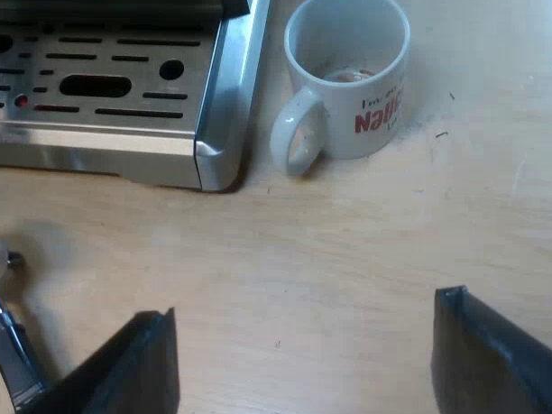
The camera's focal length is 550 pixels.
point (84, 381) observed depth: 83 mm.
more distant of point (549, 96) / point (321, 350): Point (549, 96).
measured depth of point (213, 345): 386 mm.
